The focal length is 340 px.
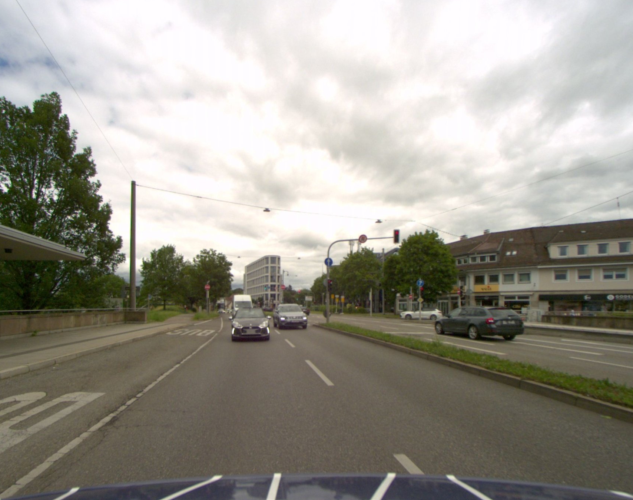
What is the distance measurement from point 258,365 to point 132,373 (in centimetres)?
330

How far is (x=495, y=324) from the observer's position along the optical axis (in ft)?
46.3

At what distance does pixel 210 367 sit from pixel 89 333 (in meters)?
10.9

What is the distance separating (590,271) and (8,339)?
53.5 metres

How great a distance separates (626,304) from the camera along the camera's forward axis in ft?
153

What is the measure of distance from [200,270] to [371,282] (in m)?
39.6

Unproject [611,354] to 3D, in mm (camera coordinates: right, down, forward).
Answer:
(10378, 3821, 12890)

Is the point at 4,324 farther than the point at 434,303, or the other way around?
the point at 434,303

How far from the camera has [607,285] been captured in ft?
139

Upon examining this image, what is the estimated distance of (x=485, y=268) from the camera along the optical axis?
4781 cm

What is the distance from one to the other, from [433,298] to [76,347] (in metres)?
41.7

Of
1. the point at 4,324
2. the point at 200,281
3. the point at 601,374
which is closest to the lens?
the point at 601,374

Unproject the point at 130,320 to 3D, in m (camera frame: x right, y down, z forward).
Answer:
(-13.41, 4.96, 22.30)

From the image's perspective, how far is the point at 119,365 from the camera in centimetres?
836

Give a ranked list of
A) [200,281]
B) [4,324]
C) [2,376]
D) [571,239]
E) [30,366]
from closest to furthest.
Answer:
[2,376], [30,366], [4,324], [200,281], [571,239]

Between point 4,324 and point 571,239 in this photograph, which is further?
point 571,239

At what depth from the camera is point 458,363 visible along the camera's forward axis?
842 cm

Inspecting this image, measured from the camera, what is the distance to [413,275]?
149 feet

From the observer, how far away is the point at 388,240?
2440 cm

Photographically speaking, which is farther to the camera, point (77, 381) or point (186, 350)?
point (186, 350)

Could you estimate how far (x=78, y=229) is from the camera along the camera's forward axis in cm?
1992

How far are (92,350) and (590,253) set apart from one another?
51.4m

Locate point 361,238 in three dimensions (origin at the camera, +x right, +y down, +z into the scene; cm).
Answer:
(288, -62, 2411)
